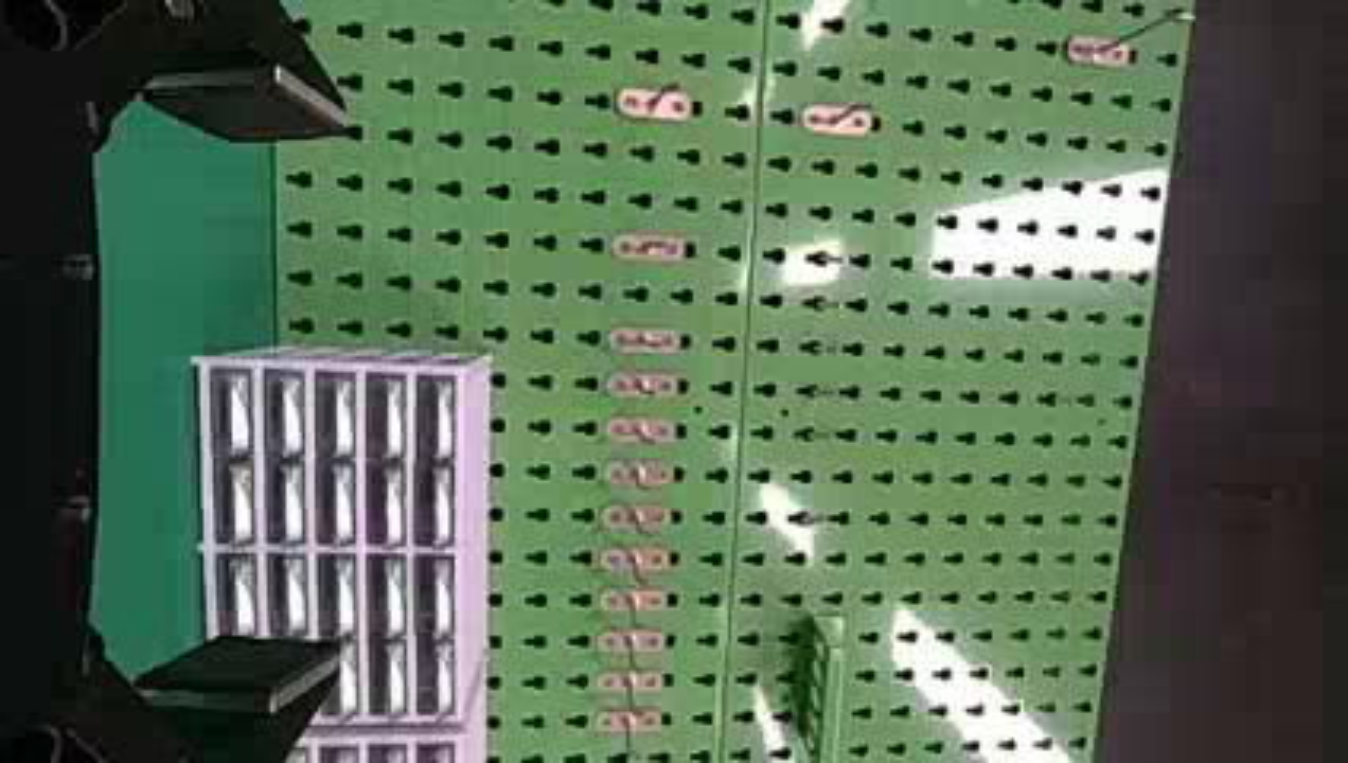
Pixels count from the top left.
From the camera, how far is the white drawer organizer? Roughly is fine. ~58 centimeters
